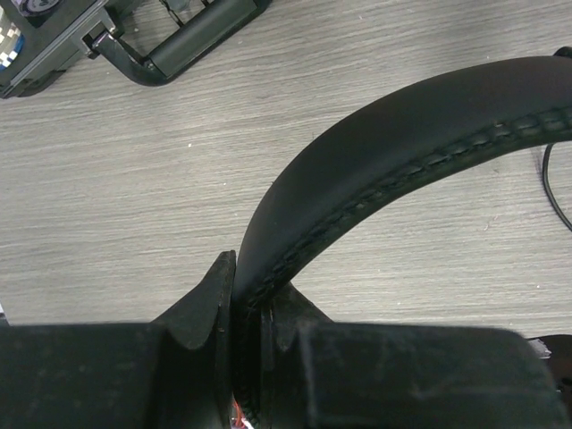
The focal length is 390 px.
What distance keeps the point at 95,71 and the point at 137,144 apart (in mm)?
70

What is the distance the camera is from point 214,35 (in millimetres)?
284

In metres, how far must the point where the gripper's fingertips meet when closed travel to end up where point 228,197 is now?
0.21

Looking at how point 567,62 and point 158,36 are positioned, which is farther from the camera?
point 158,36

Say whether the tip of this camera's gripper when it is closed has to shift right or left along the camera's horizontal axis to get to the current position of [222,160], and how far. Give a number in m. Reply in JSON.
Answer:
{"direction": "left", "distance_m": 0.040}

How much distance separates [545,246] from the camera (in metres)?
0.34

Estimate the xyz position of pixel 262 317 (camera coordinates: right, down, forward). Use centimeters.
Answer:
(-0.6, 2.5, 9.2)

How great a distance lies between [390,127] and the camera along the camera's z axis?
0.08 meters

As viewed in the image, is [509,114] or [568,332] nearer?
[509,114]

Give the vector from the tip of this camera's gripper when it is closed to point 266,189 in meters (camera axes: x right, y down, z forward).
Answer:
(-0.002, -0.041, 0.195)

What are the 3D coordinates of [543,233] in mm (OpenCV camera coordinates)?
(212, 16, 336)

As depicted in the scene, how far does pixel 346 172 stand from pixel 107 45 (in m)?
0.27

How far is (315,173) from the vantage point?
0.09 meters

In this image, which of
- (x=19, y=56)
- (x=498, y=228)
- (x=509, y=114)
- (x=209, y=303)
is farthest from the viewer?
(x=498, y=228)

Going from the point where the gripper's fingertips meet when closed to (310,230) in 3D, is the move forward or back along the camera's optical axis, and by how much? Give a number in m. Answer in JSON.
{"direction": "back", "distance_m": 0.067}

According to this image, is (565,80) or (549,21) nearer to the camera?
(565,80)

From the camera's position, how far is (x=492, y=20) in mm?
286

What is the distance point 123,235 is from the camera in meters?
0.37

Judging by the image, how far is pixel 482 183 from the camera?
0.33 metres

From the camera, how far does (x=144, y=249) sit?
37.7cm

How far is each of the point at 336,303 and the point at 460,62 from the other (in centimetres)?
22.9

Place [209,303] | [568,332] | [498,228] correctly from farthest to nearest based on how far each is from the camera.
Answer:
[568,332], [498,228], [209,303]

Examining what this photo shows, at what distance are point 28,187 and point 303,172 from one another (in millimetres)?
381

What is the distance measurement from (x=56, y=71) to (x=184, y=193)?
0.15 meters

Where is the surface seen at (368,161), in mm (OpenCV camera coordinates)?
(16, -10, 77)

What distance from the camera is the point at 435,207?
33.6cm
